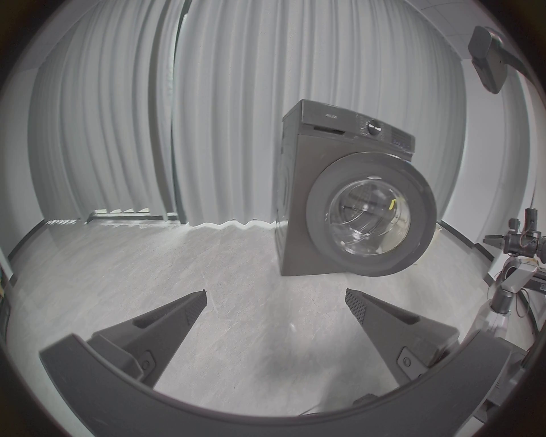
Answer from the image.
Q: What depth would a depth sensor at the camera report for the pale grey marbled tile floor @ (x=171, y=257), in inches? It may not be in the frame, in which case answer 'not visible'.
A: 33.8 in
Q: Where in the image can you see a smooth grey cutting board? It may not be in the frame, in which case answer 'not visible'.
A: not visible
